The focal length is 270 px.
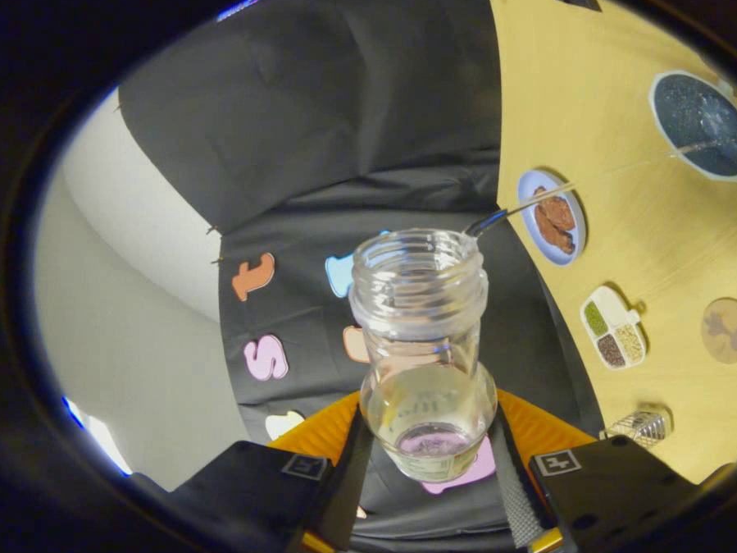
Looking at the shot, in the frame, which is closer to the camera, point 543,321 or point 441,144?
point 543,321

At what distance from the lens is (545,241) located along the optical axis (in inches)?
17.32

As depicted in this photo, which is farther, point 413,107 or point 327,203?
point 327,203

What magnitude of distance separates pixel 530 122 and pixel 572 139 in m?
0.124

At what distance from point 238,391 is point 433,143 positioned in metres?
1.327

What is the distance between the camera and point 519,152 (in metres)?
0.428

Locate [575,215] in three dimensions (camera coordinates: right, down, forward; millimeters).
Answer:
(301, -113, 306)

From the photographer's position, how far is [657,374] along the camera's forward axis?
0.187 m

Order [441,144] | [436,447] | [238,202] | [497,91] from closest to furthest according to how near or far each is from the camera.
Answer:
1. [436,447]
2. [497,91]
3. [441,144]
4. [238,202]

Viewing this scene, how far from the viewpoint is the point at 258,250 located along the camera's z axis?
1.119 metres

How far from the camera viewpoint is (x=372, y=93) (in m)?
0.599

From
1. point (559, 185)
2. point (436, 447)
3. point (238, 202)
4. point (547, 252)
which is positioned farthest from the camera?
point (238, 202)

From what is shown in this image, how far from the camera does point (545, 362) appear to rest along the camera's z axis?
1.952ft

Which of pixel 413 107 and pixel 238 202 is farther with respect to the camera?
pixel 238 202

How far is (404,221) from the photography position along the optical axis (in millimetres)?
879

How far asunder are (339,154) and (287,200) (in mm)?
319

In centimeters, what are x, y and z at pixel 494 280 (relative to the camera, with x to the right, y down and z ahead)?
(36.4, 1.1, 72.0)

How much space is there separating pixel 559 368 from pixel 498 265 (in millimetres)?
402

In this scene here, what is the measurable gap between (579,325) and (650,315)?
0.223 meters

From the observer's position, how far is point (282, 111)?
63.2 cm

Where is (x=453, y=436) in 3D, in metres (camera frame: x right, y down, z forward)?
(0.030, 0.073, 0.086)

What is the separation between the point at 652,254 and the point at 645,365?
208 millimetres

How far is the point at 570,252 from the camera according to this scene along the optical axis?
360mm
